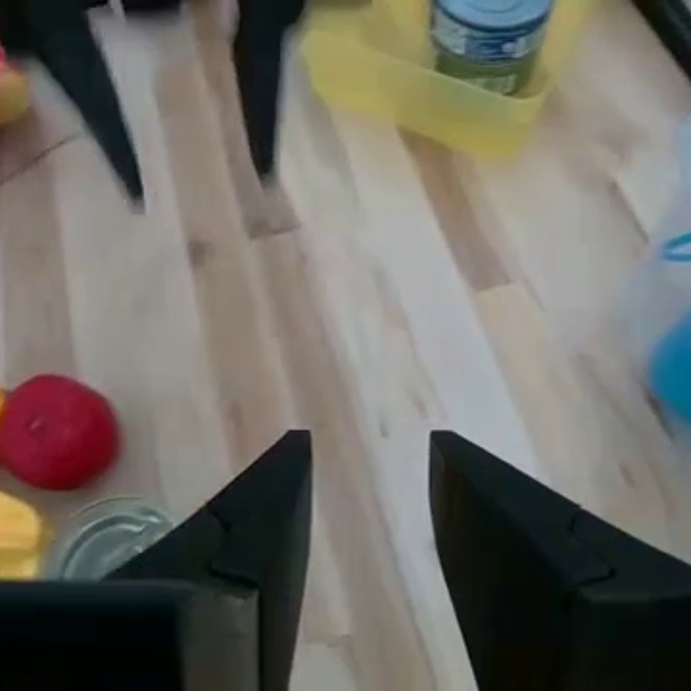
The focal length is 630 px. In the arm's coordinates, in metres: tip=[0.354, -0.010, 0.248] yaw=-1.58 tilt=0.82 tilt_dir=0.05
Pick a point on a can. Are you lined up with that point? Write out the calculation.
Can: at (488, 31)
Where the gripper would land if lowered vertically: (365, 593)
Gap right in the picture ≈ 0.097 m
Gap up in the picture ≈ 0.355 m
Picture right, in the arm's axes = (cos(yaw), sin(yaw)) = (cos(-1.58), sin(-1.58)) = (-0.009, -1.000)
Picture up, in the arm's axes = (-sin(yaw), cos(yaw)) = (1.000, -0.009)
Move = gap right × picture right + gap up × picture up = 0.097 × (-0.009, -1.000) + 0.355 × (1.000, -0.009) = (0.354, -0.100) m
New position = tip + move = (0.354, -0.010) + (0.354, -0.100) = (0.708, -0.110) m
Length of the move = √(0.354² + (-0.100)²) = 0.368 m
Lined up (within 0.02 m)? 0.368 ≥ 0.02, so no
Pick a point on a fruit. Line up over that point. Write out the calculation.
Fruit: at (56, 428)
Where the gripper would land if lowered vertically: (365, 593)
Gap right in the picture ≈ -0.165 m
Gap up in the picture ≈ 0.079 m
Picture right, in the arm's axes = (cos(yaw), sin(yaw)) = (cos(-1.58), sin(-1.58)) = (-0.009, -1.000)
Picture up, in the arm's axes = (-sin(yaw), cos(yaw)) = (1.000, -0.009)
Move = gap right × picture right + gap up × picture up = -0.165 × (-0.009, -1.000) + 0.079 × (1.000, -0.009) = (0.080, 0.164) m
New position = tip + move = (0.354, -0.010) + (0.080, 0.164) = (0.434, 0.154) m
Length of the move = √(0.080² + 0.164²) = 0.182 m
Lined up before the move (within 0.02 m)? 0.182 ≥ 0.02, so no
